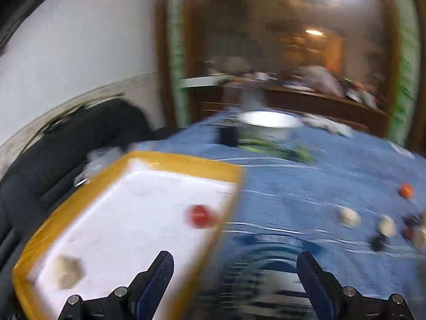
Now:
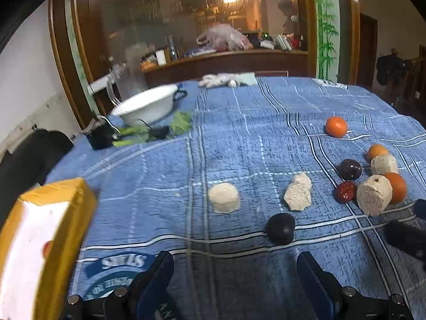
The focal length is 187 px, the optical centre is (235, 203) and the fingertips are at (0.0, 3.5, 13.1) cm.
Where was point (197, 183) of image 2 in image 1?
[329, 203]
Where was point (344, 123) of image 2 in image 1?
[412, 190]
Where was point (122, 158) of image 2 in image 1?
[258, 163]
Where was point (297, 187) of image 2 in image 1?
[384, 223]
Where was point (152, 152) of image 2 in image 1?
[288, 169]
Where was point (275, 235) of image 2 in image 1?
[376, 246]
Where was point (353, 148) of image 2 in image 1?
[414, 208]
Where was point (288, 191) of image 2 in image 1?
[379, 224]
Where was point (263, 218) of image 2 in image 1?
[367, 235]
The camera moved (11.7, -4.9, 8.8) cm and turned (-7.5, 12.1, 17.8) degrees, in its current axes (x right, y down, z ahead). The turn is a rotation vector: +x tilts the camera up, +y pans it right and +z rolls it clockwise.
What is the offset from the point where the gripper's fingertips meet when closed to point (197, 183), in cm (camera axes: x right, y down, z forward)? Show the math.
Match in image 1: (329, 203)
Lens distortion: too large to triangulate
Estimated depth ≈ 19.6 cm
Right of the camera = (x − centre x) × depth ÷ focal length = (197 − 235) × 19.6 ÷ 187 = -4.0 cm
Down from the camera = (y − centre y) × depth ÷ focal length = (183 − 203) × 19.6 ÷ 187 = -2.1 cm
From the fingertips = (right, down, depth) − fingertips = (-4.0, -2.1, 19.6) − (0.0, 3.5, 13.1) = (-4.0, -5.6, 6.5) cm
Would closing now pinch that exact spot? no
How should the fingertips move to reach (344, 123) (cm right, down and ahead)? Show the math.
Match in image 1: (412, 190)
Lens distortion: too large to triangulate
Estimated depth ≈ 22.7 cm
Right of the camera ≈ 16.3 cm
Down from the camera ≈ -11.8 cm
From the fingertips = (right, down, depth) − fingertips = (16.3, -11.8, 22.7) − (0.0, 3.5, 13.1) = (16.3, -15.3, 9.6) cm
Would closing now pinch that exact spot? no
